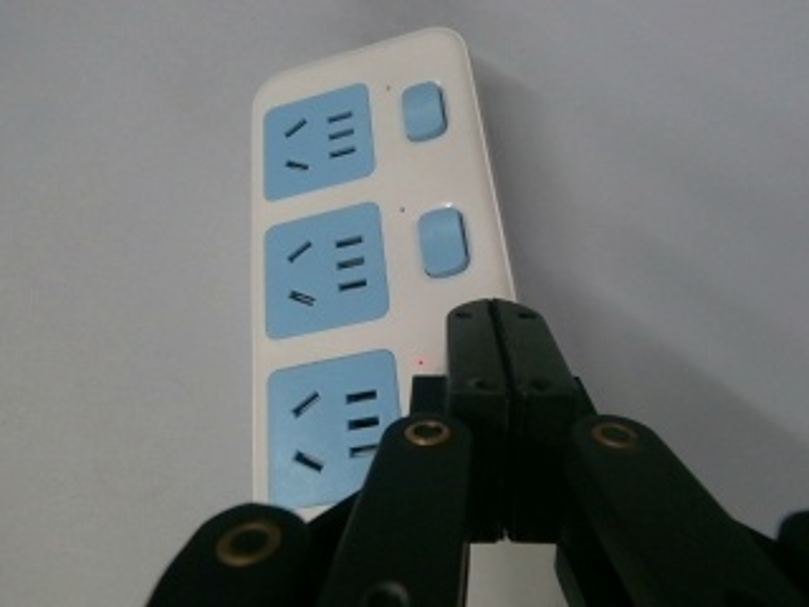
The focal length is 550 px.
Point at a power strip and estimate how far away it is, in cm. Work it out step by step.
Location: (377, 221)
Edge pixels: (254, 271), (509, 271)
Size in pixels = 509 - 254 = 255 px
Actual size ≈ 7.0 cm
Distance = focal length · actual size / size in pixels = 550 · 7.0 / 255 = 15.1 cm
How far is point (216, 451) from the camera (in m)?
0.168
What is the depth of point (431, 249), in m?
0.139
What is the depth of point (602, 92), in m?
0.177
